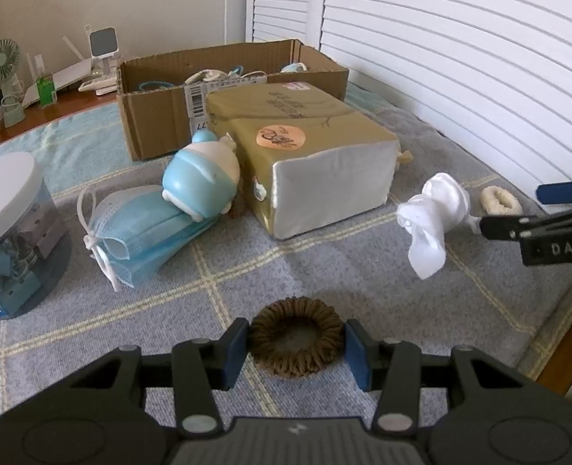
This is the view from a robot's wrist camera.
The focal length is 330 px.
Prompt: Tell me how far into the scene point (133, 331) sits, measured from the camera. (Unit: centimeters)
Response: 16.4 centimeters from the camera.

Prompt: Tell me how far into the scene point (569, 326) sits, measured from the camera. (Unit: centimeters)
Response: 15.7 centimeters from the camera.

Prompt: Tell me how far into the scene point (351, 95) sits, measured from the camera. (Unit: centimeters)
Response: 41.3 centimeters from the camera.

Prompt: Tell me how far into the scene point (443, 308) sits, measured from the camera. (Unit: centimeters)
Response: 17.8 centimeters from the camera.

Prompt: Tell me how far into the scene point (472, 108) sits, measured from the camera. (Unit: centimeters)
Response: 32.6 centimeters from the camera.

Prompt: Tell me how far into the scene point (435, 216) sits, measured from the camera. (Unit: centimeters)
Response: 18.5 centimeters from the camera.

